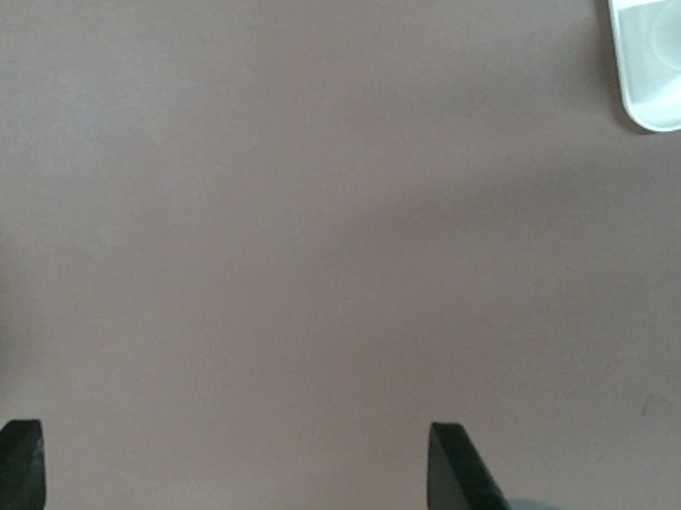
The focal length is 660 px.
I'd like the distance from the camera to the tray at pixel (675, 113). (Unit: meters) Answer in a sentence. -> The tray at pixel (675, 113) sits 0.545 m from the camera.
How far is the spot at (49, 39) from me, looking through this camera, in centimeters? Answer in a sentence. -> From the viewpoint of this photo, the spot at (49, 39) is 49.2 cm away.
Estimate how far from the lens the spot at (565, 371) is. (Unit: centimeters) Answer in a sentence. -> The distance between the lens and the spot at (565, 371) is 60.0 cm.
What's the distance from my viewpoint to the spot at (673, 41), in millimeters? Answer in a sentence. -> The depth of the spot at (673, 41) is 500 mm.
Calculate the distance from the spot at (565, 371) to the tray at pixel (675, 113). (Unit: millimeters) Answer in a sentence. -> The spot at (565, 371) and the tray at pixel (675, 113) sit about 234 mm from each other.
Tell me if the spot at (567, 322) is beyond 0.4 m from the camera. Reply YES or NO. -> YES
